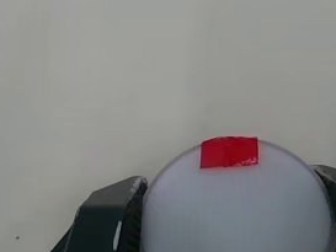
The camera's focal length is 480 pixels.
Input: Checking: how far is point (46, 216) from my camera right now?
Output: 10.2 cm
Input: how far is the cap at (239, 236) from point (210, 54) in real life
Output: 6.3 cm
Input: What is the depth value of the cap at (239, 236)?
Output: 7.6 cm
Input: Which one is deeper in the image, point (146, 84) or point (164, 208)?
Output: point (146, 84)
